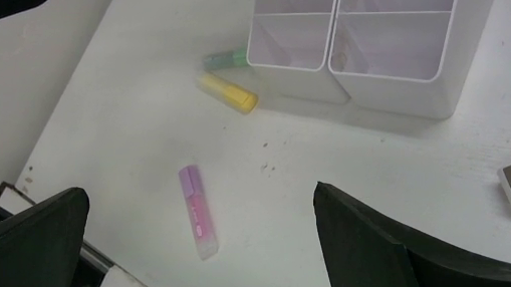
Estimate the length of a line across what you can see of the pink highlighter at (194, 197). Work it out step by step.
Real size ≈ 11.5 cm
Edges: (186, 166), (210, 256)
Size in the image = √((210 - 186)² + (256 - 166)²) = 93 px
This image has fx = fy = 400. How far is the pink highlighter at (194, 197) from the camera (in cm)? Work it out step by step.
Distance from the camera = focal length × real size / size in the image = 400 × 11.5 / 93 = 49.5 cm
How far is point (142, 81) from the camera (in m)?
0.654
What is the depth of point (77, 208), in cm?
13.9
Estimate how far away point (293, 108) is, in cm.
44.9
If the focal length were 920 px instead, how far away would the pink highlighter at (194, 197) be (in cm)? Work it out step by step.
Distance from the camera = focal length × real size / size in the image = 920 × 11.5 / 93 = 113.8 cm
